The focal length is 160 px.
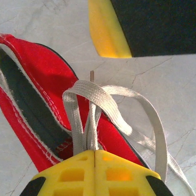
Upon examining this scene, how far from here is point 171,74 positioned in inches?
6.98

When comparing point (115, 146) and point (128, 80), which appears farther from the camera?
point (128, 80)

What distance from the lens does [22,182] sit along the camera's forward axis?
0.154 meters

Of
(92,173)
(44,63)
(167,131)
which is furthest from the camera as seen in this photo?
(167,131)

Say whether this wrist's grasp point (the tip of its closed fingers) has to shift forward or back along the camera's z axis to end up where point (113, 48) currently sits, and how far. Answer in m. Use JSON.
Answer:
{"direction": "back", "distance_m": 0.033}

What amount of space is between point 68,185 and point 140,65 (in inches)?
5.68

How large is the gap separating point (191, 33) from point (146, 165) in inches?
5.99

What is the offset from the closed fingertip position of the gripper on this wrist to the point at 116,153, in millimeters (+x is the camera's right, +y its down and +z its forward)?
(17, 11, 42)

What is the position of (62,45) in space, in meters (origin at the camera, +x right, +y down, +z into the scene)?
(-0.036, -0.053, 0.163)

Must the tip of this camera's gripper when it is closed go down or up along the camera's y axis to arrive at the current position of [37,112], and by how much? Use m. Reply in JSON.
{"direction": "up", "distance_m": 0.026}

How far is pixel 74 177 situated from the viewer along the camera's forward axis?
73 mm

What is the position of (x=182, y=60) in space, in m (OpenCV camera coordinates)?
(0.094, -0.042, 0.179)

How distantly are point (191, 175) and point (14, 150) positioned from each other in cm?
18.9

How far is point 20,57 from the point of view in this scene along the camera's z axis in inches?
3.76

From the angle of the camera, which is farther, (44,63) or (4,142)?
(4,142)

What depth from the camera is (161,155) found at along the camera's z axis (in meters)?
0.154

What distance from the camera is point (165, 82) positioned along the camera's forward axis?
17.6 cm

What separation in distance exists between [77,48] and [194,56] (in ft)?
0.428

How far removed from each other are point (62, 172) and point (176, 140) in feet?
0.483

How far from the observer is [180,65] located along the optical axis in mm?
179

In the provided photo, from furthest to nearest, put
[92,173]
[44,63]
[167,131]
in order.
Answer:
[167,131]
[44,63]
[92,173]

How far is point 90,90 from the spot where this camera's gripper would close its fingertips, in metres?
0.040

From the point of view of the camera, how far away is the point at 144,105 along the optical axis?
0.564 feet

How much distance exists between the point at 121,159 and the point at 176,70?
0.139m

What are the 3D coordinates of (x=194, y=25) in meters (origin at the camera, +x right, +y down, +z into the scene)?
(0.024, -0.018, 0.040)

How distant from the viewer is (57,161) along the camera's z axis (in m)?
0.093

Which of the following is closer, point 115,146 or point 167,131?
point 115,146
